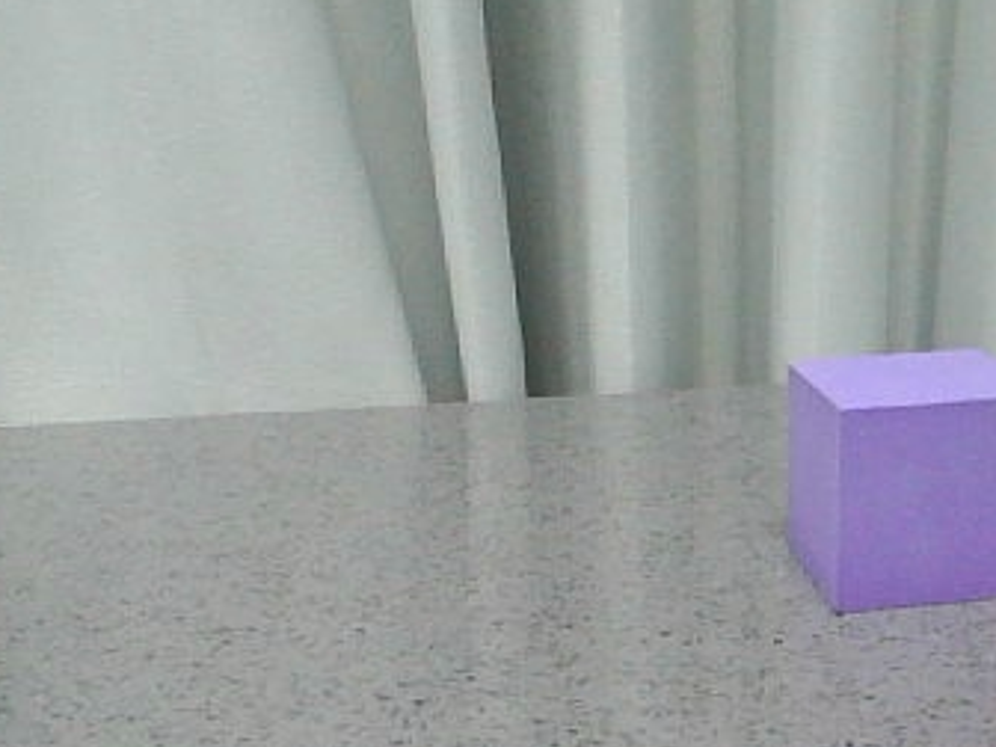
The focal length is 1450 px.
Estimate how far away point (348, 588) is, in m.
0.441
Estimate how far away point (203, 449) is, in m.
0.584
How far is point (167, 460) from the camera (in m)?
0.572
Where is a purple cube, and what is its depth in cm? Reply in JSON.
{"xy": [917, 449], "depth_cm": 39.6}
